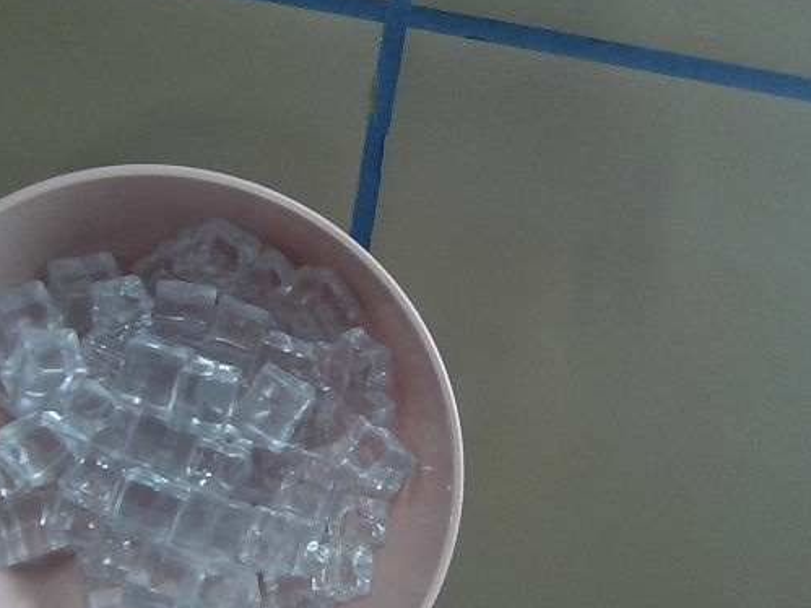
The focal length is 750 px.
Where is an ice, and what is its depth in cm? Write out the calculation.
Position in the image: (38, 446)
Edges: (16, 419), (37, 486)
Span in the image = sqrt((37 - 16)**2 + (486 - 419)**2) = 70 px
True span ~ 2.6 cm
Depth = focal length * true span / span in the image = 750 * 2.6 / 70 = 27.9 cm
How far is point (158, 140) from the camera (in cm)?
33.3
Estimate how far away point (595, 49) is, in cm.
33.9
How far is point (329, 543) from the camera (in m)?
0.299
